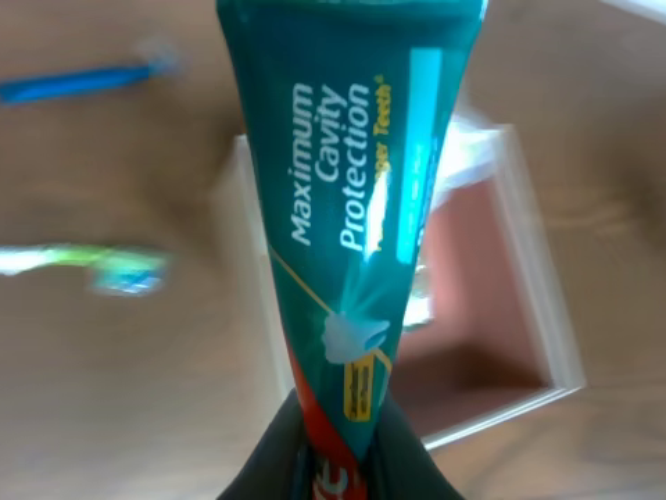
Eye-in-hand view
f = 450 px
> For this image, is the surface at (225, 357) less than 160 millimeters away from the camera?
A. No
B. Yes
A.
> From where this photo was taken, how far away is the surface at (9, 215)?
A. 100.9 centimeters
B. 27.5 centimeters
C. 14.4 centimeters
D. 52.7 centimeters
B.
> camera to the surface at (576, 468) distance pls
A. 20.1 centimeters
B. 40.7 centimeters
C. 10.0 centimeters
B.
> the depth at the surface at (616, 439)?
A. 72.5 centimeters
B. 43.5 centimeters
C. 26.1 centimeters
B.
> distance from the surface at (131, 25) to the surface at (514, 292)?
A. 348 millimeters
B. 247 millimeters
A.
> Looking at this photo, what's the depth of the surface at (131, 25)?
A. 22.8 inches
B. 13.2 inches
B.
